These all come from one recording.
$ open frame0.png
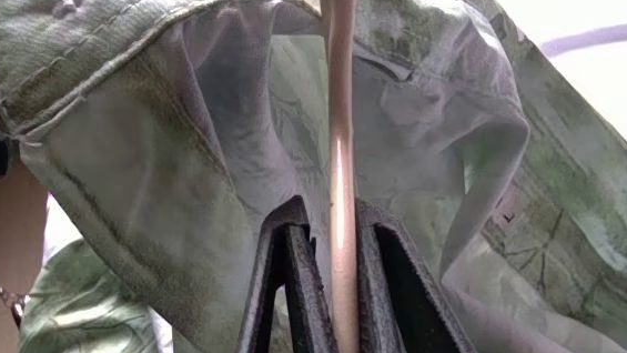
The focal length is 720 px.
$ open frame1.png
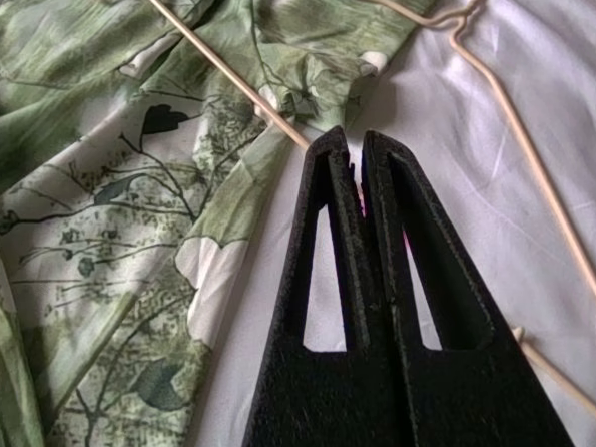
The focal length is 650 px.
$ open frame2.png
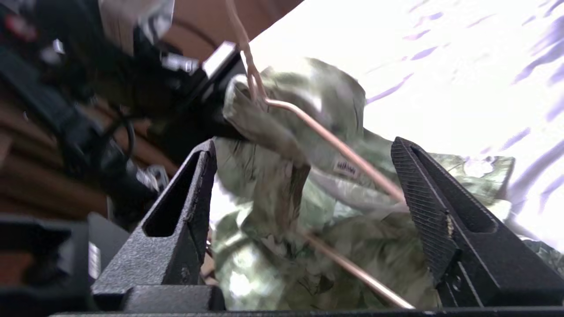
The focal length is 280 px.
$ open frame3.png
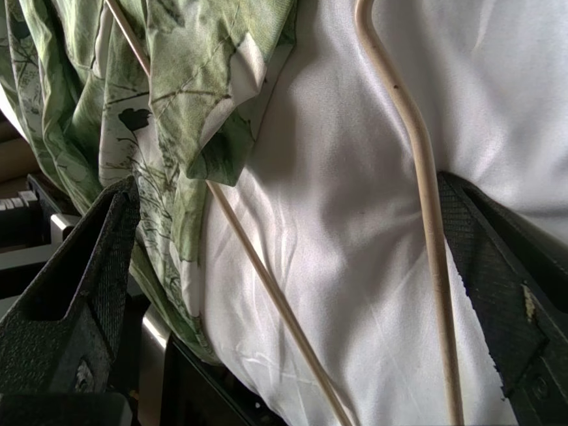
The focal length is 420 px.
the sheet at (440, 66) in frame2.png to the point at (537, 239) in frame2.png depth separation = 6.6 inches
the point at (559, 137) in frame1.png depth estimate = 12.4 inches
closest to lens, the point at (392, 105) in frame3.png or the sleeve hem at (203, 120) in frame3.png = The point at (392, 105) in frame3.png
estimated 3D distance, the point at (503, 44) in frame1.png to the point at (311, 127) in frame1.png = 4.7 inches
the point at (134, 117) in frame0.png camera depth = 5.9 inches
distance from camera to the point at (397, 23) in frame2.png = 20.9 inches
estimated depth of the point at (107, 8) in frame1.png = 14.1 inches
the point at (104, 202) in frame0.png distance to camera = 6.1 inches
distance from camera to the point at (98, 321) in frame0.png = 15.6 inches
